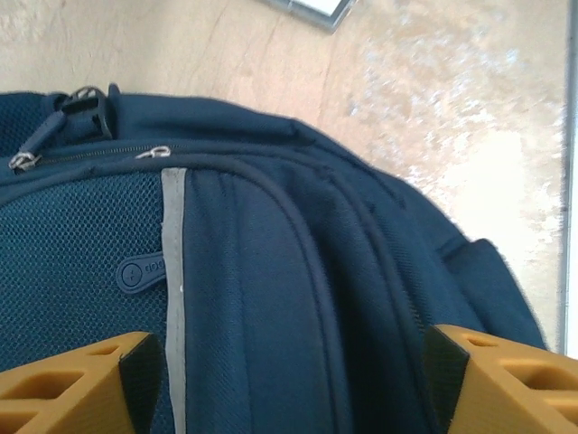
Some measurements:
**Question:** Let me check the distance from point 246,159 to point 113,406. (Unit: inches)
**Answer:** around 3.8 inches

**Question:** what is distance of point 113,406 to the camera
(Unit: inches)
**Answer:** around 2.8 inches

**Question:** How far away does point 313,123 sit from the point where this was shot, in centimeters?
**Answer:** around 23.7 centimeters

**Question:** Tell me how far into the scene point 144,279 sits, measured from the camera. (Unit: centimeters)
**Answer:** around 12.9 centimeters

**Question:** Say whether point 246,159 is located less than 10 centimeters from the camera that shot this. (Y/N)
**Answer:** N

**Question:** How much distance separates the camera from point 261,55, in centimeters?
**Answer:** around 25.2 centimeters

